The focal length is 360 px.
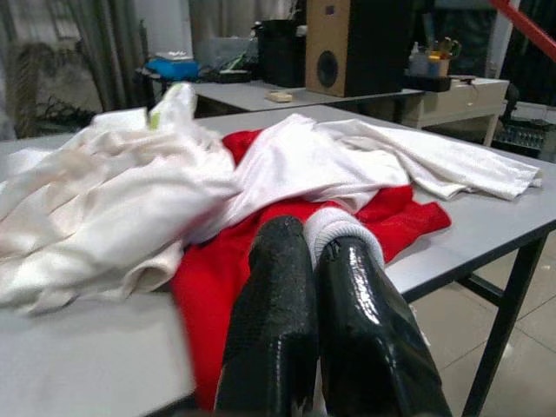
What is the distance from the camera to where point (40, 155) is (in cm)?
31.3

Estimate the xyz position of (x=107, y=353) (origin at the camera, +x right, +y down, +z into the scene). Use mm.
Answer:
(-110, 91, 224)

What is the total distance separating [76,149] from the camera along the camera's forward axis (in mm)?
314

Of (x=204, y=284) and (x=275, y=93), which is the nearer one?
(x=204, y=284)

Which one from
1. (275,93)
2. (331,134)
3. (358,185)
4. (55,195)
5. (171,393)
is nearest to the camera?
(171,393)

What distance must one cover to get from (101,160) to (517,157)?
0.606m

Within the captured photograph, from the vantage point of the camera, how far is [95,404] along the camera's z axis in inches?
7.69

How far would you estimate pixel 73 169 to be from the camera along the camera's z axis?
0.306 metres

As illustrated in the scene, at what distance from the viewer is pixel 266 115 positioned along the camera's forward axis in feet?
2.774

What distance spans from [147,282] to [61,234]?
0.246ft

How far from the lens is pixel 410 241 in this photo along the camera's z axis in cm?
33.3

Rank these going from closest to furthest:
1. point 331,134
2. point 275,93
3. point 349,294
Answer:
point 349,294 < point 331,134 < point 275,93

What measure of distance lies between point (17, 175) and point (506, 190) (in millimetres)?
531

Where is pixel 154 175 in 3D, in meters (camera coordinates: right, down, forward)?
(-0.104, -0.028, 0.293)

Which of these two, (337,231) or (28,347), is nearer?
(337,231)

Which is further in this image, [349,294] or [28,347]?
[28,347]

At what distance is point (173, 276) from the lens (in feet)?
0.881

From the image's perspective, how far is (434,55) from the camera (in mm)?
1182

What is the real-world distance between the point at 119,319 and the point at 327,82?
1.021 metres

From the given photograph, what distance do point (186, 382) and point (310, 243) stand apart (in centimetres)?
17.3

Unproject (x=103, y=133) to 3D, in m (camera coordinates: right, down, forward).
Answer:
(-0.175, -0.075, 0.350)

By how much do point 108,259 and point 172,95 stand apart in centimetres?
29.9

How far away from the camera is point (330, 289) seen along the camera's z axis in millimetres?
67
